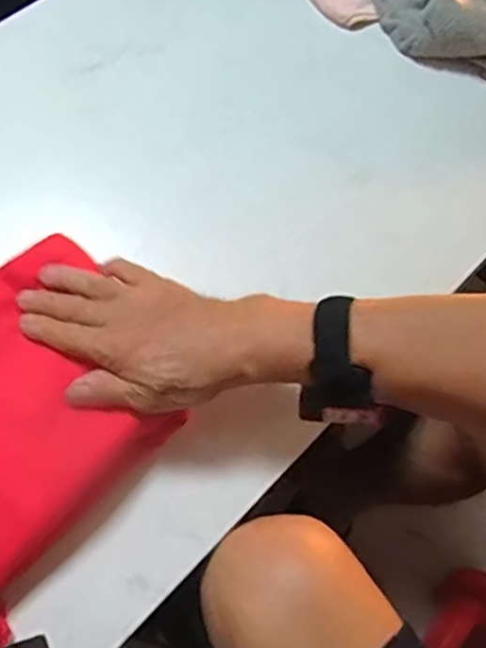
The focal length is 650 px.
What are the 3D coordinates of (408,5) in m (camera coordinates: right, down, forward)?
(0.169, -0.330, 0.659)

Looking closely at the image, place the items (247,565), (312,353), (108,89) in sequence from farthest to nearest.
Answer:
1. (108,89)
2. (247,565)
3. (312,353)

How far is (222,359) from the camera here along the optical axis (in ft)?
1.345

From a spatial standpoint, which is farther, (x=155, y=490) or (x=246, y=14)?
(x=246, y=14)

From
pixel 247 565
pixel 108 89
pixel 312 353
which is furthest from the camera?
pixel 108 89

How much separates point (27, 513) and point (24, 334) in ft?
0.400

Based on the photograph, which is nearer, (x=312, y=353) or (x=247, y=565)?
(x=312, y=353)

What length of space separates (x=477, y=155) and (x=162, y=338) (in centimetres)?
38.6

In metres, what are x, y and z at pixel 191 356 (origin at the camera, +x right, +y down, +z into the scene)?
(-0.034, 0.019, 0.410)

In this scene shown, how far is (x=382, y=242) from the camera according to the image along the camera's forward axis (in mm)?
610

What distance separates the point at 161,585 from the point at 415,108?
1.579 feet

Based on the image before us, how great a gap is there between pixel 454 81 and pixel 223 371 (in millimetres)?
428

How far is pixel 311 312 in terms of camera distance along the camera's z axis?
42.0 cm

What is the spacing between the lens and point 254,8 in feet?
2.051

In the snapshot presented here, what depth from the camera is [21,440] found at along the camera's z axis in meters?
0.430

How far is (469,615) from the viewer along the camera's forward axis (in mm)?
797

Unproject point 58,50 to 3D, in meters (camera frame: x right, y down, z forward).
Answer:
(-0.184, -0.272, 0.609)

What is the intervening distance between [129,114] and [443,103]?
0.309 m

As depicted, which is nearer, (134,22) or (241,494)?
(241,494)

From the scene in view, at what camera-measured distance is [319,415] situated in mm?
464

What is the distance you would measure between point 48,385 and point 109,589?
0.463 feet

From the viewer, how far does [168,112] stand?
1.967 ft

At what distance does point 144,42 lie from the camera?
0.608 metres
